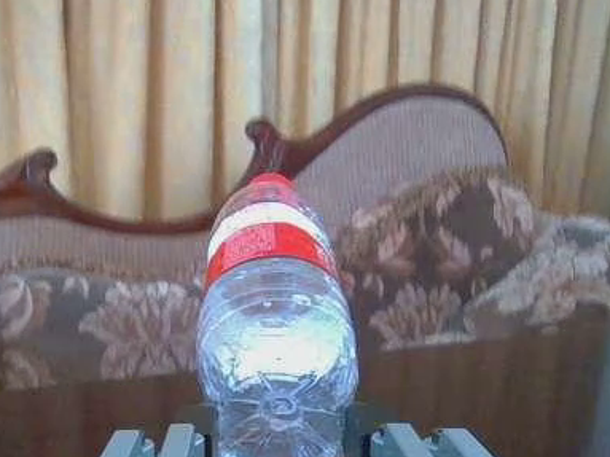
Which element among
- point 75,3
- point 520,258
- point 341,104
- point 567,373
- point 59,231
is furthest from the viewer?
point 341,104

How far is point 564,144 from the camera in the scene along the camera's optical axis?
282.1 centimetres

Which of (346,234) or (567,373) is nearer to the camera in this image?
(567,373)

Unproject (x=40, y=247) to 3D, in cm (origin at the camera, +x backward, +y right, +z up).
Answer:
(-138.9, -60.5, -4.3)

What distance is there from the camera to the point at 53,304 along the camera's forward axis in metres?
1.236

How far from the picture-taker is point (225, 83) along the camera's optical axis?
6.988 ft

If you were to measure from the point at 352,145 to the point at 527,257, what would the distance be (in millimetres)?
540

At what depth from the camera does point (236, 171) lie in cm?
215.4

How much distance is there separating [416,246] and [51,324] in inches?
34.33

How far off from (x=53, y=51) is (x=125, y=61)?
22.4cm

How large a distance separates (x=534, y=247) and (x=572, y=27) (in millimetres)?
1451

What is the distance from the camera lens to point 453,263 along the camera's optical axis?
1.598 m

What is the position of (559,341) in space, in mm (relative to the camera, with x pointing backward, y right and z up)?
(-549, 216, -97)

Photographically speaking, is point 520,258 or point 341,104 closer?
point 520,258

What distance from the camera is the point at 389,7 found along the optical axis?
7.770 feet

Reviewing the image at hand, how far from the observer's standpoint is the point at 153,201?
83.61 inches

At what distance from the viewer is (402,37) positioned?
7.921 ft

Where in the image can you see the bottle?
(276, 317)
